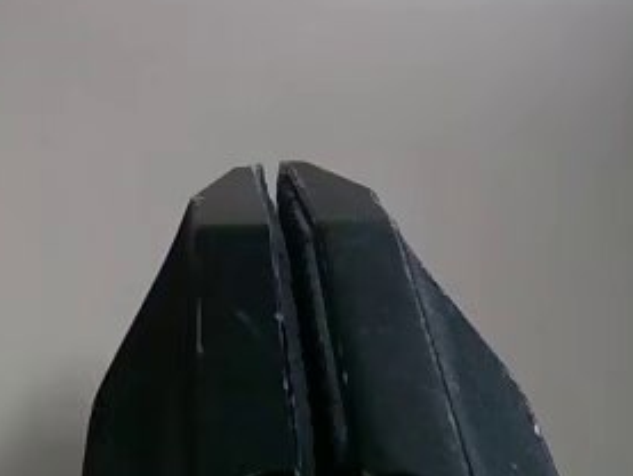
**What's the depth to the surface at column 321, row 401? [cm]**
around 6.6 cm

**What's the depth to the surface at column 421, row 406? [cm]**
around 6.6 cm

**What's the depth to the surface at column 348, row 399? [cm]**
around 6.5 cm

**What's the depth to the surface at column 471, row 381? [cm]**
around 7.0 cm

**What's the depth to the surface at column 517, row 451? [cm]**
around 6.7 cm

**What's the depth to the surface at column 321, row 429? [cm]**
around 6.5 cm

